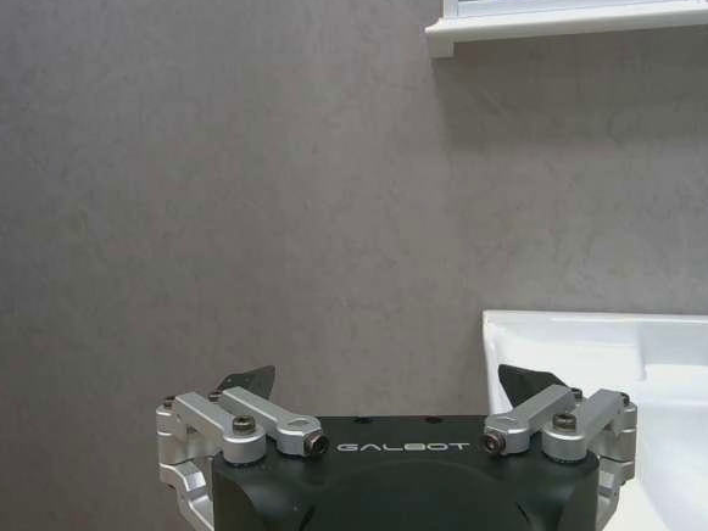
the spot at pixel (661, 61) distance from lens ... 0.194 m
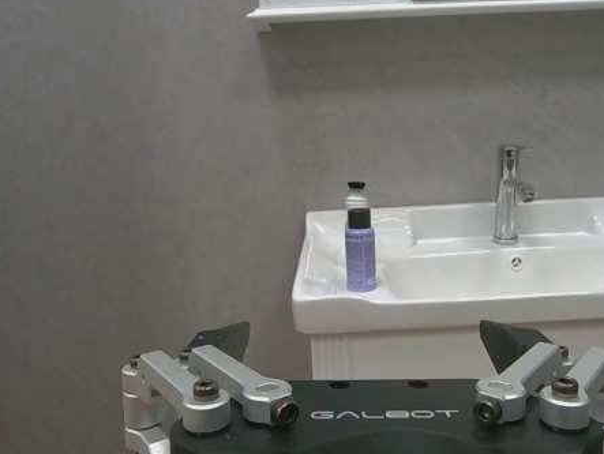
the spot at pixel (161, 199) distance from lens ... 1.132 m
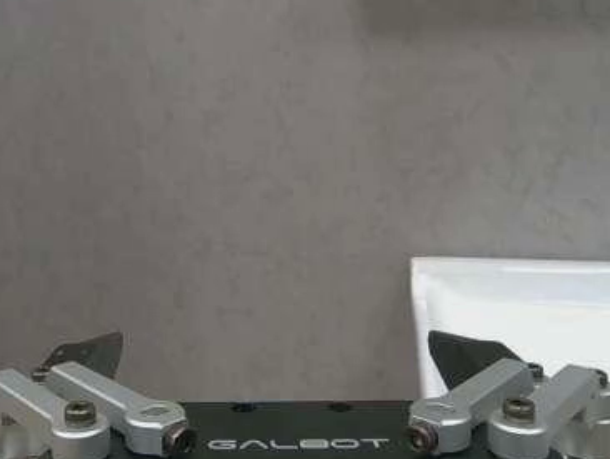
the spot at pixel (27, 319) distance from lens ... 0.234 m
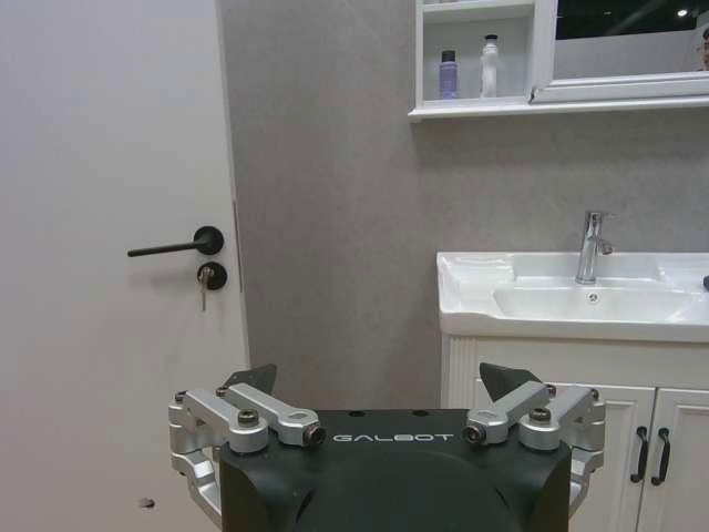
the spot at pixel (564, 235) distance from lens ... 0.874 m
